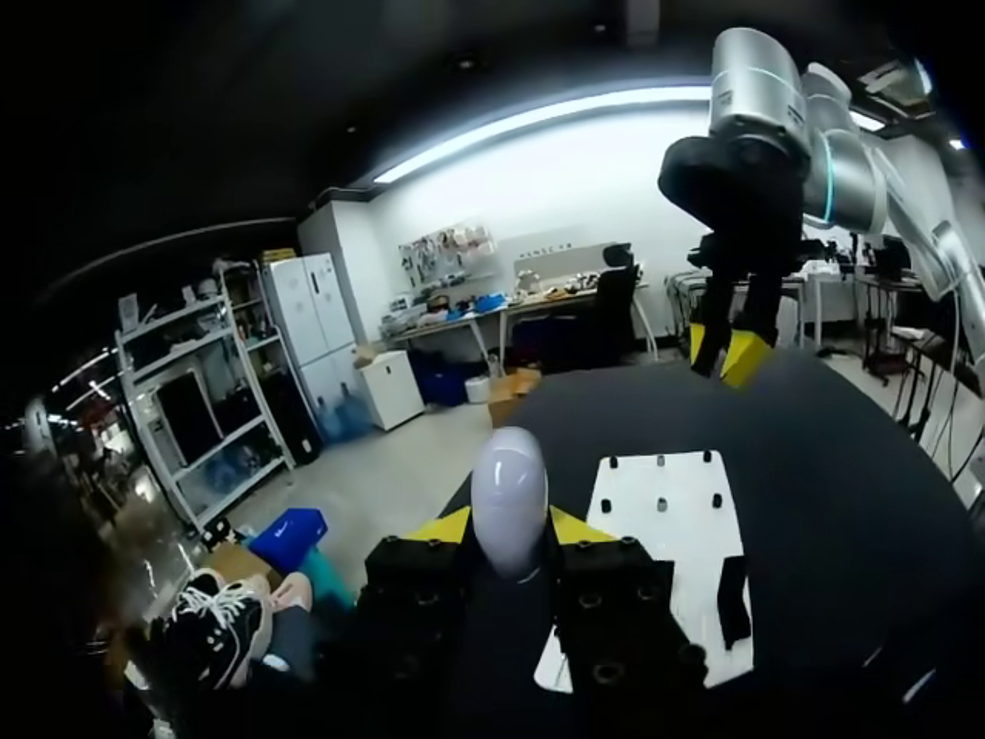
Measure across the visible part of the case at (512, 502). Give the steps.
Physical size ~ 2.2 cm
Edge pixels: (471, 502), (547, 502)
Apparent size = 547 - 471 = 76 px
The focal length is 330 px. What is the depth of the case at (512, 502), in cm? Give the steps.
Depth = focal length * physical size / apparent size = 330 * 2.2 / 76 = 9.6 cm
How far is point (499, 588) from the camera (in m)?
0.26
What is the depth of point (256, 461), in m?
2.14
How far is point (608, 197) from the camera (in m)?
2.60
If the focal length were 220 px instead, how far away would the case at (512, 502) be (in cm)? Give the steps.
Depth = focal length * physical size / apparent size = 220 * 2.2 / 76 = 6.4 cm
